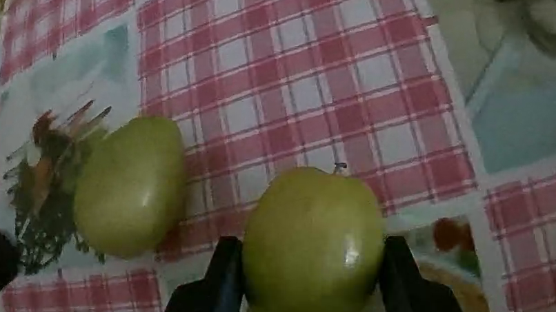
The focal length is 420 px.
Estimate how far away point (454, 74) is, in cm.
13.8
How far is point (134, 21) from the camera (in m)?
0.19
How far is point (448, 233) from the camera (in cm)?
12.7
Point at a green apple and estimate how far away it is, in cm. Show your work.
Location: (313, 253)
Endpoints: (242, 244), (377, 272)
Size in the image = √((377 − 242)² + (272 − 244)²) = 138 px
Physical size ≈ 3.5 cm
Distance from the camera = focal length × physical size / size in the image = 420 × 3.5 / 138 = 10.7 cm
